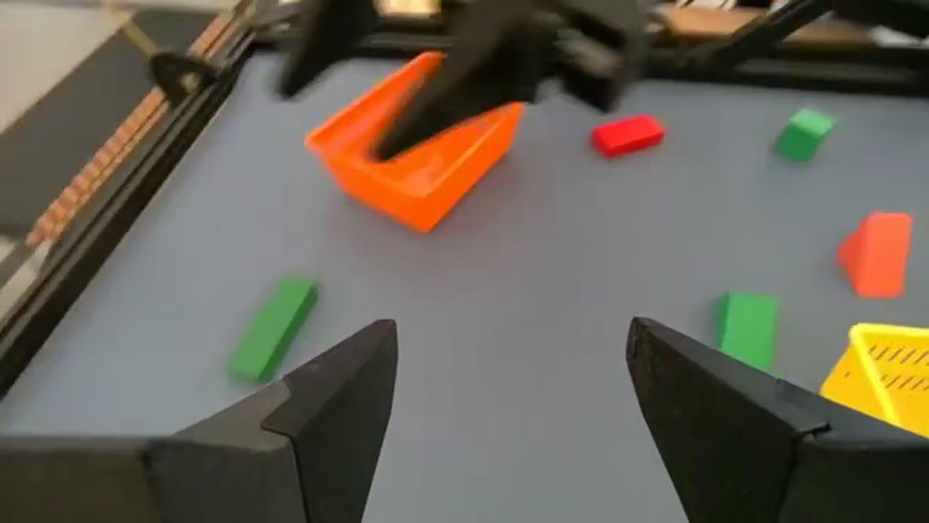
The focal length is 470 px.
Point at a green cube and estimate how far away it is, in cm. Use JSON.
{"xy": [810, 124], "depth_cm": 40.3}
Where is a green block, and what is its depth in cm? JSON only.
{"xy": [272, 331], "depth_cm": 30.1}
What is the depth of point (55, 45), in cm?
222.0
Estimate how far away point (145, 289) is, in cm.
33.7
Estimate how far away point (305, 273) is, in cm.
34.4
